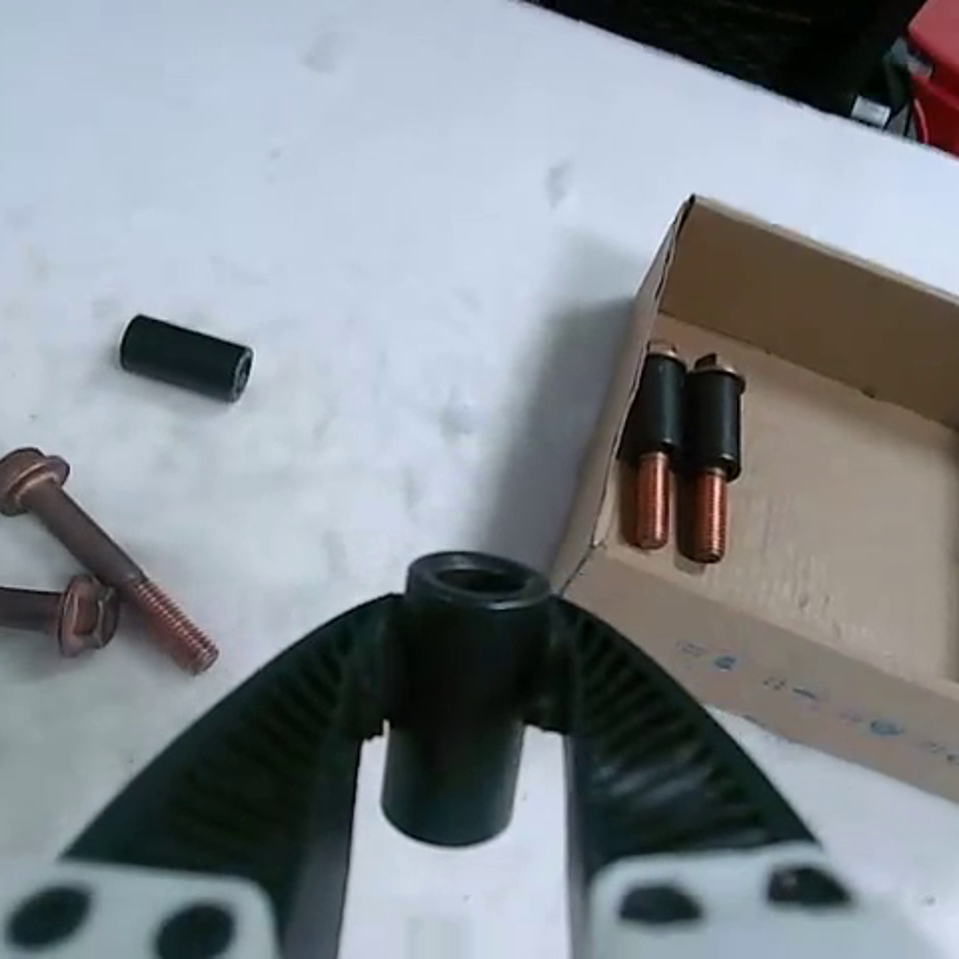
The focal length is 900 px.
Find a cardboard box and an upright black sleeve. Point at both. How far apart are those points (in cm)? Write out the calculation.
Cardboard box: pixel (844, 692), depth ≈ 22.5 cm
Upright black sleeve: pixel (466, 700), depth ≈ 11.6 cm
Difference across the image ≈ 9.3 cm
Depth difference = 22.5 − 11.6 = 10.9 cm
Total distance = √(difference across the image² + depth difference²) = √(9.3² + 10.9²) = 14.3 cm
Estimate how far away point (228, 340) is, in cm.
27.8
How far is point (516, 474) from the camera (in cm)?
27.6
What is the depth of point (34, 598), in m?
0.212
